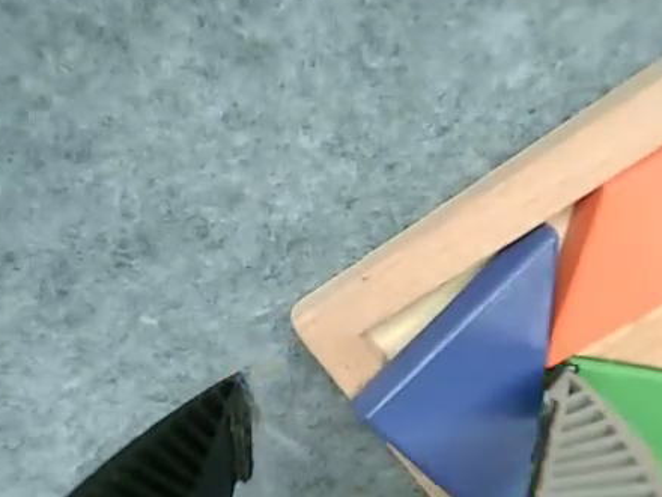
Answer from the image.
Taking depth into account, the dark blue triangle seen at column 479, row 375 and the spot at pixel column 652, row 485 are 36 millimetres apart.
The distance from the camera to the dark blue triangle seen at column 479, row 375 is 123 millimetres.
The spot at pixel column 220, row 326 is at a depth of 133 millimetres.
The spot at pixel column 391, row 298 sits 123 millimetres from the camera.
By my estimate, the spot at pixel column 486, row 232 is 119 millimetres from the camera.
Seen from the camera, the spot at pixel column 167, row 324 lies at a depth of 133 millimetres.
Measured from the camera, the spot at pixel column 196, row 9 is 113 millimetres away.
The spot at pixel column 390, row 326 is at a depth of 132 millimetres.
